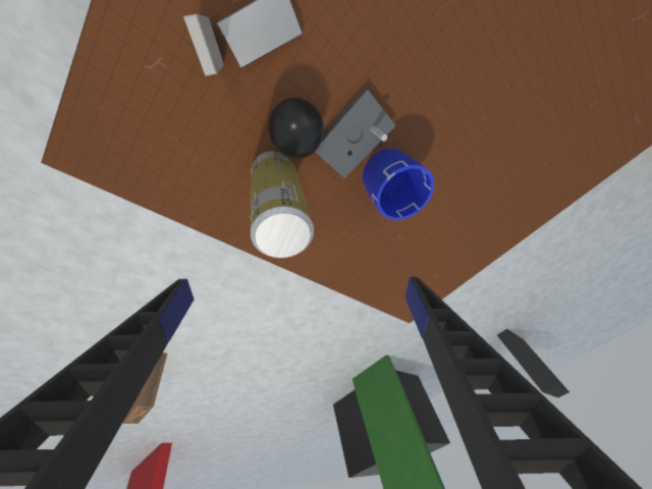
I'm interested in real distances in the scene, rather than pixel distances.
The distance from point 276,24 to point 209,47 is 7.1cm.
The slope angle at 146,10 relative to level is 0°.
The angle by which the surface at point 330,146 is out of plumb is 90°.
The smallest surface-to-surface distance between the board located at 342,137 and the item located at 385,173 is 1.2cm.
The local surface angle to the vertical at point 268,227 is 90°.
